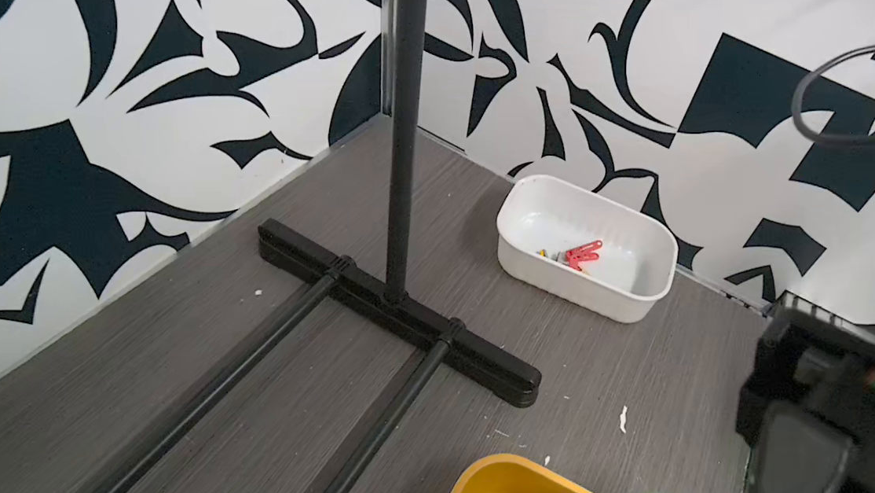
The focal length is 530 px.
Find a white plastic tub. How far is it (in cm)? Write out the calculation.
Position in the image: (553, 215)
Edge pixels: (500, 211), (670, 285)
Span in the image = √((670 − 500)² + (285 − 211)²) = 185 px
Physical span ≈ 25.5 cm
Distance = focal length × physical span / span in the image = 530 × 25.5 / 185 = 73.1 cm
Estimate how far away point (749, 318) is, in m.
0.79
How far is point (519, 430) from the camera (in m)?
0.59
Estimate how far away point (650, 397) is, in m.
0.66
